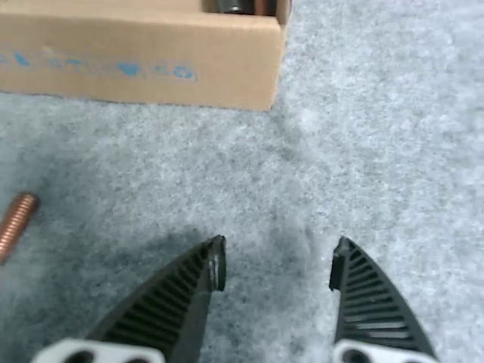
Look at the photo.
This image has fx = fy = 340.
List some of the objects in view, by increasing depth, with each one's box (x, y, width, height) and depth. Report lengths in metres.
cardboard box: [0, 0, 290, 110], 0.130 m
copper threaded rod: [0, 192, 39, 73], 0.138 m

